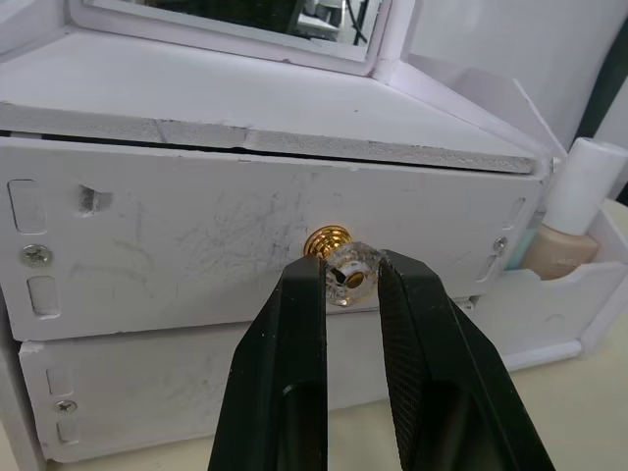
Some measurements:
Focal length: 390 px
How much larger is the depth of point column 596, row 223 than that of point column 521, row 277, in centimetres? Format: JSON Answer: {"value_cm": 3.4}
Nearer to camera: point column 481, row 364, or point column 173, row 391? Format: JSON Answer: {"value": "point column 481, row 364"}
From the camera, how far is point column 288, row 185, in centimetres? Format: JSON Answer: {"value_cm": 9.9}
How far back from the lens is point column 183, row 302, in centimetres? Format: JSON Answer: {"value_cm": 10.6}
Point column 173, row 391 and point column 183, row 302: distance, in centimetres? Format: JSON Answer: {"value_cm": 3.8}
Please tell me the depth of point column 447, row 260 as seen from the camera. [centimetres] Format: JSON Answer: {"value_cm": 13.4}
